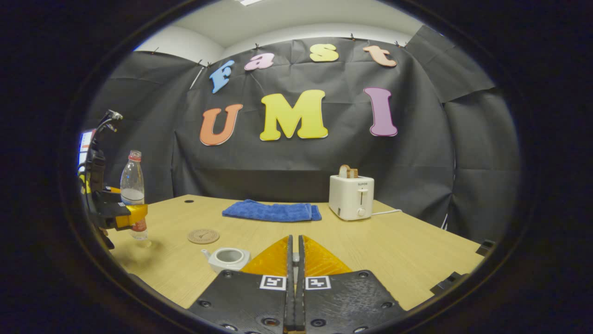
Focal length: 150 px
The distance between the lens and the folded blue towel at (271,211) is 59 cm.
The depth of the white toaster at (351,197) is 49 cm.
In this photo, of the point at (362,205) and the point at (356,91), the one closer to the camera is the point at (362,205).
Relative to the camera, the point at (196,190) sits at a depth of 94 cm.
